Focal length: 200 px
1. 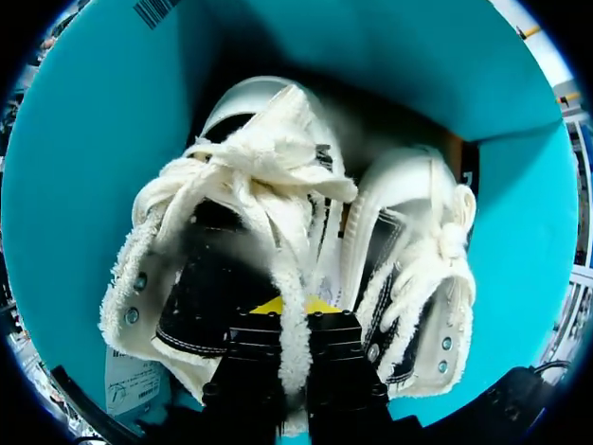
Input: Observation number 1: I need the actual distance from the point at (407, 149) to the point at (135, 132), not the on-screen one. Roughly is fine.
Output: approx. 18 centimetres
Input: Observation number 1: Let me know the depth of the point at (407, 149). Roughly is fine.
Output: approx. 13 centimetres
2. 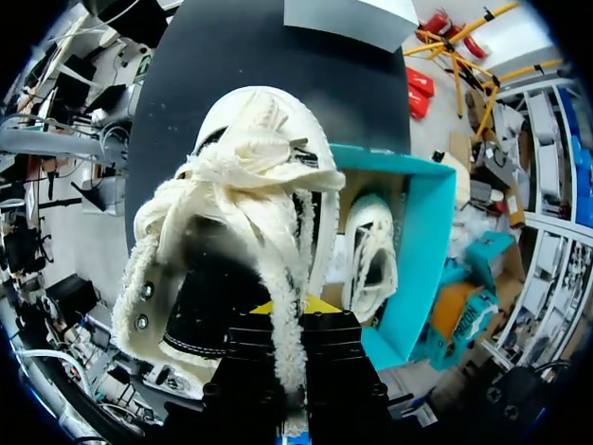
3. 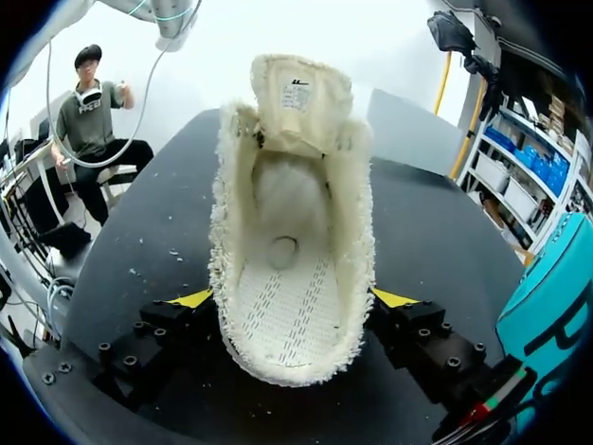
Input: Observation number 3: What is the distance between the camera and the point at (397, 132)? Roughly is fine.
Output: approx. 34 centimetres
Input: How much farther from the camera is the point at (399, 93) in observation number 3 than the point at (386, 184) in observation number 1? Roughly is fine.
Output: 120 centimetres
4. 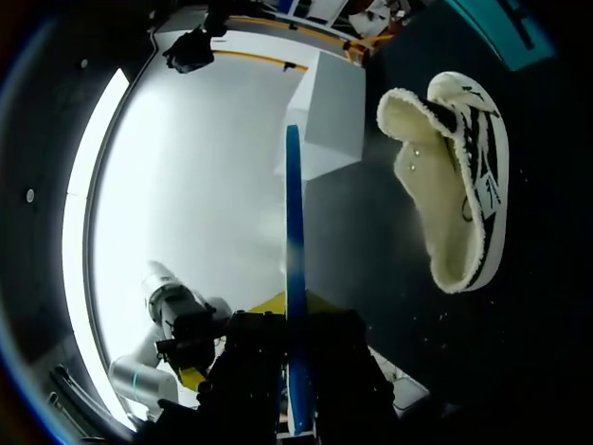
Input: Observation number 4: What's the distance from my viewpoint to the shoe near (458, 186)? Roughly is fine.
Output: approx. 17 centimetres
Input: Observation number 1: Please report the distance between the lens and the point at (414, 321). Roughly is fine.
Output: approx. 8 centimetres
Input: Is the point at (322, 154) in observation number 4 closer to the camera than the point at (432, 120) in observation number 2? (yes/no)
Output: yes
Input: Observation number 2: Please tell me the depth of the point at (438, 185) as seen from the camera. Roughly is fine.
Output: approx. 29 centimetres
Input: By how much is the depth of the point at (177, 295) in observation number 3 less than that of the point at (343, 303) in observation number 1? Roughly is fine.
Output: 4 centimetres
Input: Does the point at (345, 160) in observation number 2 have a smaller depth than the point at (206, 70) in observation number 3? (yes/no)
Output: yes
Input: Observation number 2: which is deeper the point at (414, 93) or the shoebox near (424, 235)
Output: the point at (414, 93)
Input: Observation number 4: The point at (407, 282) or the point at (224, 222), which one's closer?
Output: the point at (407, 282)
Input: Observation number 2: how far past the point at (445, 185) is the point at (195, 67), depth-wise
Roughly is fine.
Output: approx. 5 centimetres
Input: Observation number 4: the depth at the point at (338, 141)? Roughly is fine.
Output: approx. 41 centimetres
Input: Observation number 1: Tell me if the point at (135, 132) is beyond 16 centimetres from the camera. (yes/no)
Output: no
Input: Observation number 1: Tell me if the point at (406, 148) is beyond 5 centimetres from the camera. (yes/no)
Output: yes
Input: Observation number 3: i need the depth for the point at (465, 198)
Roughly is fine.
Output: approx. 34 centimetres
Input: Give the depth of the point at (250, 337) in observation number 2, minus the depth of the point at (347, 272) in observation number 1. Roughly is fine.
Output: -7 centimetres
